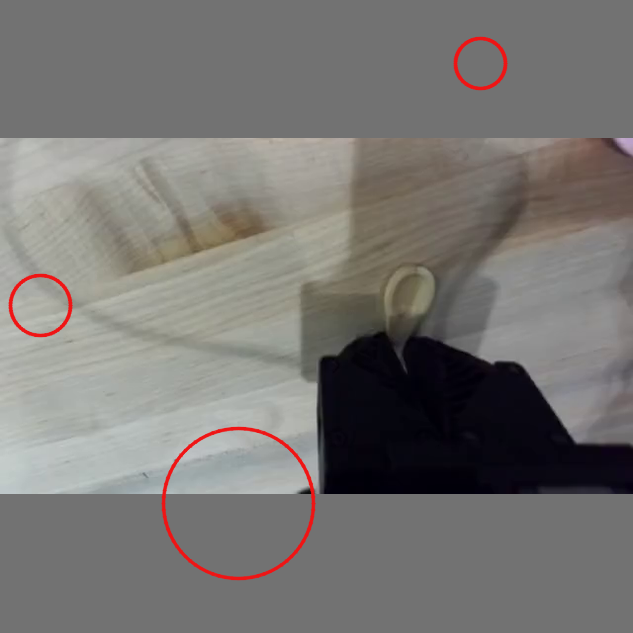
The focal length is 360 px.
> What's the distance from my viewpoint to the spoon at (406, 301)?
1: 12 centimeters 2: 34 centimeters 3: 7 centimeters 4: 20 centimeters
4
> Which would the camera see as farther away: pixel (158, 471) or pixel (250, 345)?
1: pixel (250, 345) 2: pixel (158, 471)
2
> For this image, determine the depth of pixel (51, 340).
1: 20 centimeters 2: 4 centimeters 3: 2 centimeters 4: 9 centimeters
1
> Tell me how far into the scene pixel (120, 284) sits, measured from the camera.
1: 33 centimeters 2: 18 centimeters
2
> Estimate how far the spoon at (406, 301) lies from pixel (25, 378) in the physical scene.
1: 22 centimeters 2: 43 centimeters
1
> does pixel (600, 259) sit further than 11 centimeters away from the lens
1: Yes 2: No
1
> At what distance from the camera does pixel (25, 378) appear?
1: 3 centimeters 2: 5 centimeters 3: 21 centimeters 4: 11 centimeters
3
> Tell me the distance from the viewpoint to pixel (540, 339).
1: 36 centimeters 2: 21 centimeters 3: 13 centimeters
2
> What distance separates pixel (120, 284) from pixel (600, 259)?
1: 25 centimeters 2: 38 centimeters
1
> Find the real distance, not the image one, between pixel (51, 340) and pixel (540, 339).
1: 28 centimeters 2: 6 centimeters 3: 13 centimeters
1
